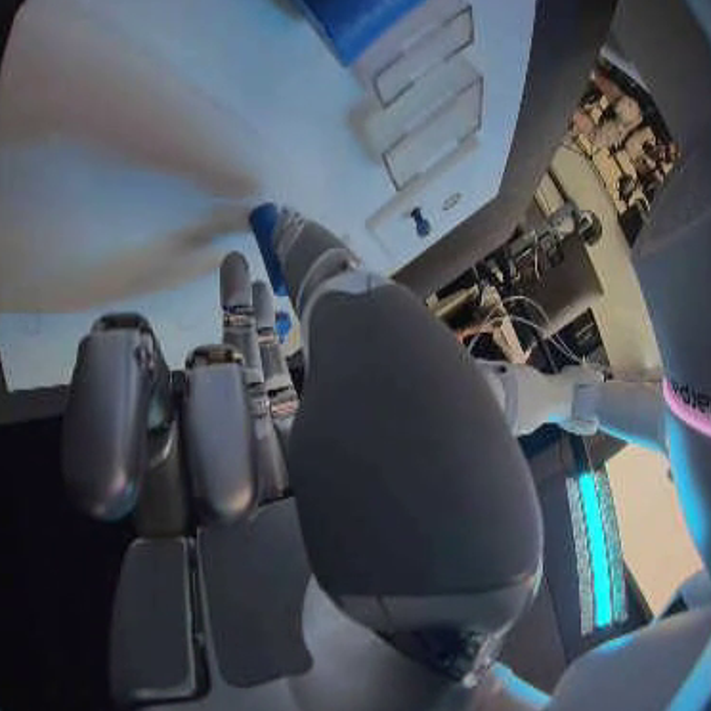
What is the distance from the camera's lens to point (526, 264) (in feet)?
4.207

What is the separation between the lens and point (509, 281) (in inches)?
29.23

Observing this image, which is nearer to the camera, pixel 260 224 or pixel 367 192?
pixel 260 224

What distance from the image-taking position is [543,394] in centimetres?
42.0

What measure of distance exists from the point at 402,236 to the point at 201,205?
0.195 metres

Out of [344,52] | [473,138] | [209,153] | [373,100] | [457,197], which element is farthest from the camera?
[457,197]

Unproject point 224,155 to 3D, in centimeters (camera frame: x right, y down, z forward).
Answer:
(-5.6, -7.0, 8.9)

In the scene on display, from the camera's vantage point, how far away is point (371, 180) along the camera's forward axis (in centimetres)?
16.0

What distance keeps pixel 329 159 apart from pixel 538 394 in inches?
18.79

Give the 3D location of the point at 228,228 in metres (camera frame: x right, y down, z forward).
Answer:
(-0.071, -0.058, 0.127)

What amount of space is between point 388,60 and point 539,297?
5.228 feet

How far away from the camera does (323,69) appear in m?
0.080

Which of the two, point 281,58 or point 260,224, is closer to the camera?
point 281,58

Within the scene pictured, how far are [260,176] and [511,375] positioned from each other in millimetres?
433

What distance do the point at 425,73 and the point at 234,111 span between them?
0.086 meters

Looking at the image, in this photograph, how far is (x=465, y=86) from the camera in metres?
0.098

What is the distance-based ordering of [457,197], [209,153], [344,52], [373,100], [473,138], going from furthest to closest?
[457,197] > [473,138] > [373,100] > [209,153] > [344,52]

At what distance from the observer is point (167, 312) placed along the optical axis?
0.151m

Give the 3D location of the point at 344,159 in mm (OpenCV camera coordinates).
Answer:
(-4, -90, 132)

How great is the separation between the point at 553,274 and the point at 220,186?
65.39 inches

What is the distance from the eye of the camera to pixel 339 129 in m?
0.111

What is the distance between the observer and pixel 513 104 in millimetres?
148

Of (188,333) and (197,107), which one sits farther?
(188,333)
